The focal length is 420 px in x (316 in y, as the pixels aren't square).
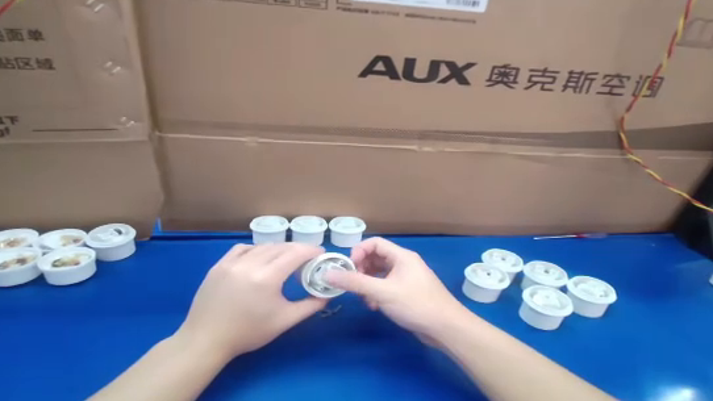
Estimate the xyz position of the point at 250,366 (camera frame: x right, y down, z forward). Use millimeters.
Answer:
(-89, 183, 379)

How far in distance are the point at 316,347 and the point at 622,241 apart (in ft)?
1.738

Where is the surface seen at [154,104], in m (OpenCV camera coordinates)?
(-0.228, -0.145, 0.464)

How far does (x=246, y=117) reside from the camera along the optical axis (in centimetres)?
47.3

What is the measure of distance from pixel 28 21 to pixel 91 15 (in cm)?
5.7

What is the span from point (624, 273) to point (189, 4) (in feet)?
2.459

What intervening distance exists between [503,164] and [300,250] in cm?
33.5

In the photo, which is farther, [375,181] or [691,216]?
[691,216]

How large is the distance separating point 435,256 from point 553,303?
0.225 metres

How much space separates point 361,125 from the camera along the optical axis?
489mm

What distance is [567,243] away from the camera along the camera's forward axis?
657 millimetres

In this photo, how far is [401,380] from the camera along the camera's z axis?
369 millimetres

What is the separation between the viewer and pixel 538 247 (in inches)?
25.75

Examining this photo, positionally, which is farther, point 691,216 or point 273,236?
point 691,216

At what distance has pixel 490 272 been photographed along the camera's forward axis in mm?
476

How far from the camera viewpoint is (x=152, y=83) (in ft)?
1.476

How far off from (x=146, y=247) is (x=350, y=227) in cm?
26.2

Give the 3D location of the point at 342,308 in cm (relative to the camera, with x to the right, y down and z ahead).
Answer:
(-1.4, 14.4, 45.0)

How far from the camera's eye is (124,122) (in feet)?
1.481

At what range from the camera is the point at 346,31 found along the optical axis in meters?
0.415
